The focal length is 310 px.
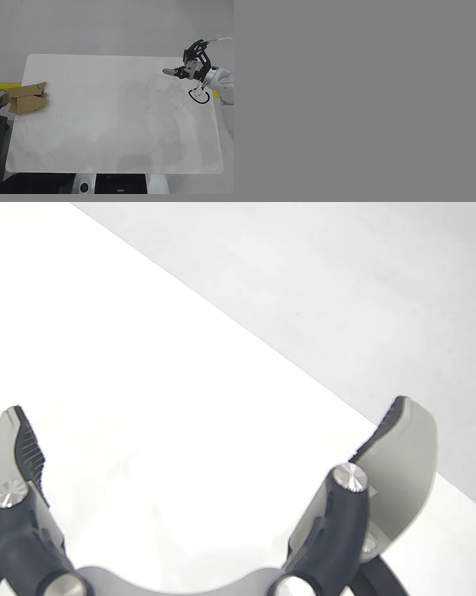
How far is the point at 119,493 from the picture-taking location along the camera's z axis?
0.29m

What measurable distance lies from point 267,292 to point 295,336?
0.21m

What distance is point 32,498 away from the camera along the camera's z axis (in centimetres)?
7.5

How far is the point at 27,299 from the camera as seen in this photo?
36.8cm

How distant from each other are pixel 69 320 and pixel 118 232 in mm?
1137

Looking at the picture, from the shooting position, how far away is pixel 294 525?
276mm

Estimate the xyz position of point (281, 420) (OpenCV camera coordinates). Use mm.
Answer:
(41, 21, 308)

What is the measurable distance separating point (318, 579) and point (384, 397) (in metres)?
0.99

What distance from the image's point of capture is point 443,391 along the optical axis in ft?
3.18

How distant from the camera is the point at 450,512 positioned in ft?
0.91

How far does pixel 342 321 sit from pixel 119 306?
2.880ft

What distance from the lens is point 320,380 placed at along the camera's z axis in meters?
0.99

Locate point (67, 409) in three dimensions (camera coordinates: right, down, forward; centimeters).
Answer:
(-18.7, 1.2, 31.6)

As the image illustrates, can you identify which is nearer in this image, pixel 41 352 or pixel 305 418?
pixel 305 418

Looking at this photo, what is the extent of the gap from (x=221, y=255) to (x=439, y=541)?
1.17m

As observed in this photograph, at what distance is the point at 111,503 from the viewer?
284mm

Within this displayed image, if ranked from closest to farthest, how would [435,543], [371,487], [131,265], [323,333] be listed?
[371,487] → [435,543] → [131,265] → [323,333]

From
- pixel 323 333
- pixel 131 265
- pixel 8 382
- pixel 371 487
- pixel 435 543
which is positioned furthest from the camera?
pixel 323 333

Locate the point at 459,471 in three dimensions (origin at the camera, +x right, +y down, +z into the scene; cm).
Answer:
(59.6, 19.4, 88.2)

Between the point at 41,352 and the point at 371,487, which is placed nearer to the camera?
the point at 371,487

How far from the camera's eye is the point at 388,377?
98.9 cm

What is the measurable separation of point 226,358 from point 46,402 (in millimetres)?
207

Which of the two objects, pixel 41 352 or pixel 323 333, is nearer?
pixel 41 352
